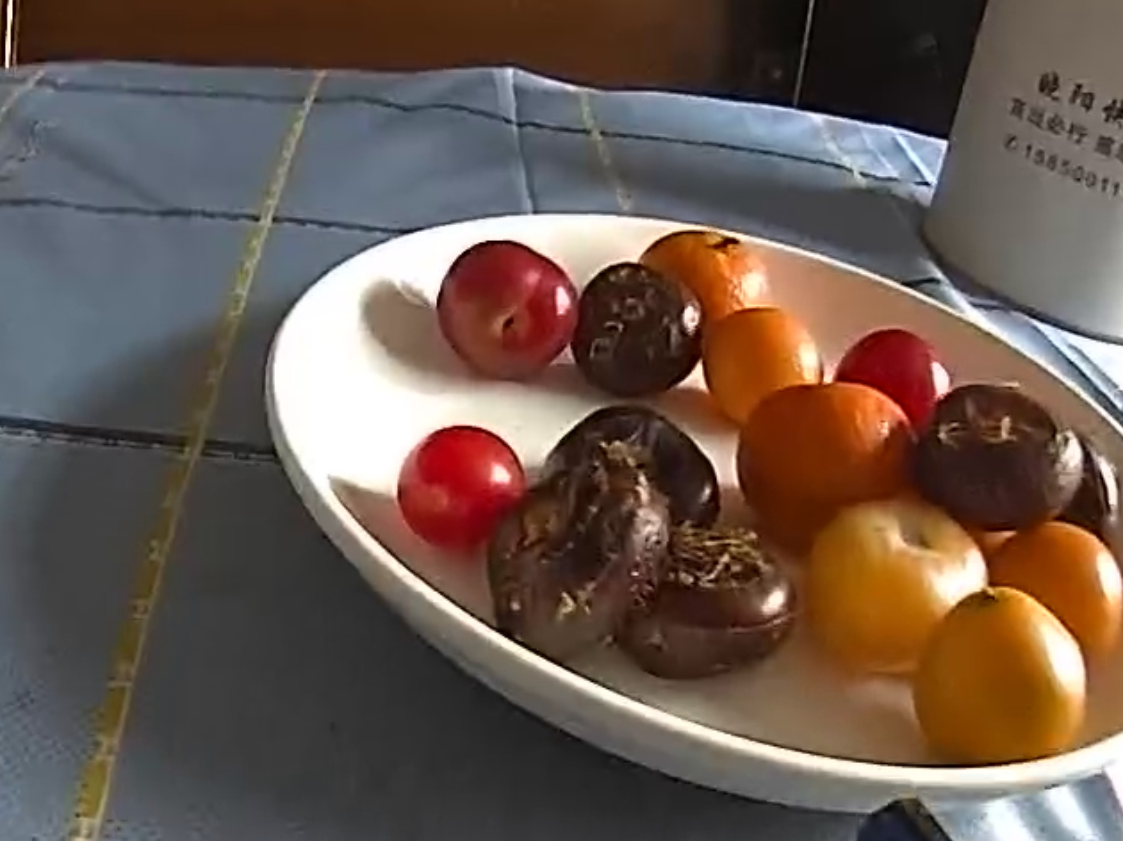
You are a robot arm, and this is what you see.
2 cm of clearance, enough for the red apple at (501, 305)? Return a boolean. false
Which one is less deep in the scene, the white plate or the white thermos jug? The nearer to the camera, of the white plate and the white thermos jug, is the white plate.
how far apart the white plate at (362, 371) and the white thermos jug at (1114, 24) The white plate at (362, 371) and the white thermos jug at (1114, 24) sit about 38.2 cm from each other.
